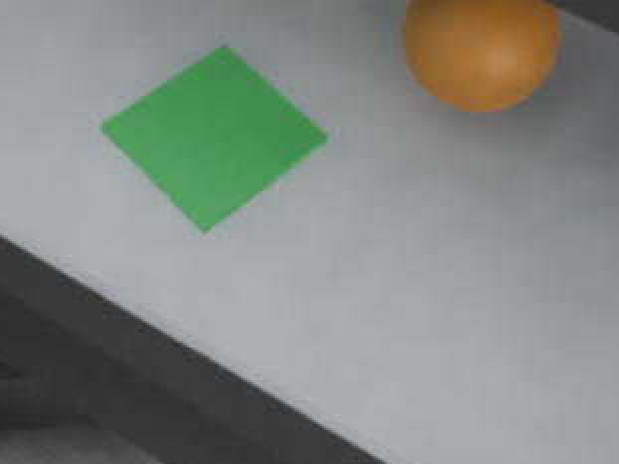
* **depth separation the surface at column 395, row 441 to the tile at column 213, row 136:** 2 inches.
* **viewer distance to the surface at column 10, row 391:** 15 inches.
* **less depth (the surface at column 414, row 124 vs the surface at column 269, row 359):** The surface at column 269, row 359.
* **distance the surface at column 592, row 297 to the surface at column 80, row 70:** 9 inches.
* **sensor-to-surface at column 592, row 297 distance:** 13 inches.
